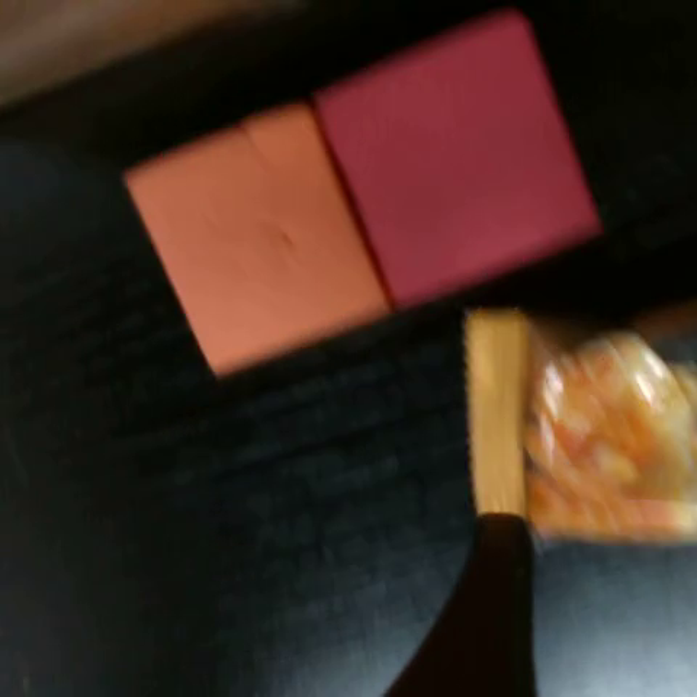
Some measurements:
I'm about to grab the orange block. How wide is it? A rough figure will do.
Edge to edge, the orange block spans 35 mm.
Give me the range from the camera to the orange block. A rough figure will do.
The scene depth at the orange block is 160 mm.
